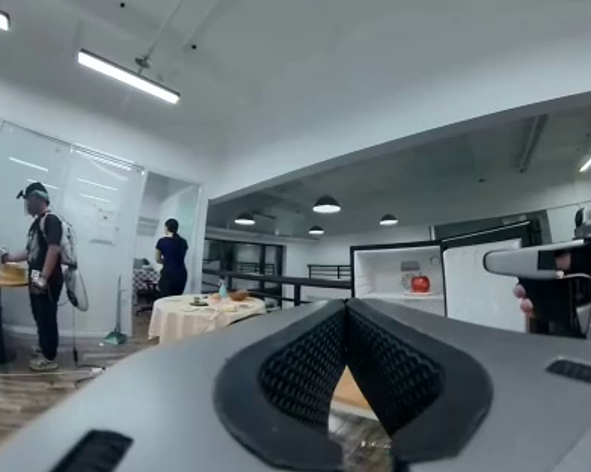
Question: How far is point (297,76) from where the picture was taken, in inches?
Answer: Close to 101.8 inches.

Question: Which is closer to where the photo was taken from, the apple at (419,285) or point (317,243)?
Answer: It's the apple at (419,285).

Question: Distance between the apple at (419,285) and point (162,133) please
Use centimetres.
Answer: approx 383.5 centimetres

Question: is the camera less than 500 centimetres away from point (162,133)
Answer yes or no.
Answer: Yes

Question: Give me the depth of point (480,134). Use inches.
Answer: 100.2 inches, roughly.

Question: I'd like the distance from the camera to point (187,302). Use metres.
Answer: Around 2.068 metres.

